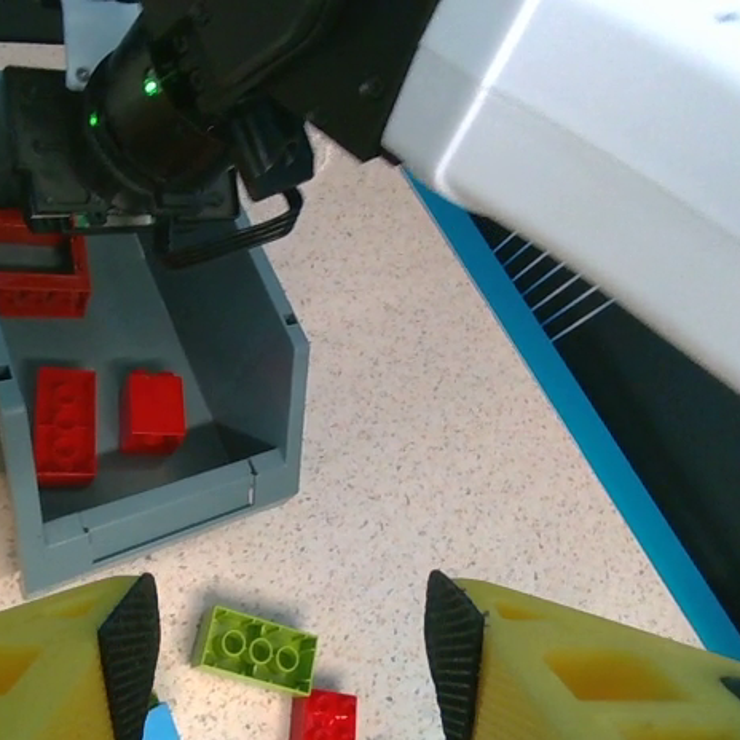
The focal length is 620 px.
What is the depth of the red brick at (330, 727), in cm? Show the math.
Real size ≈ 3.5 cm
Edges: (291, 727), (356, 727)
Apparent size = 356 - 291 = 65 px
Distance = focal length × real size / apparent size = 620 × 3.5 / 65 = 33.4 cm
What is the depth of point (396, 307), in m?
0.54
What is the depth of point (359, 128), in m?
0.14
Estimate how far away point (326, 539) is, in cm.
40.5
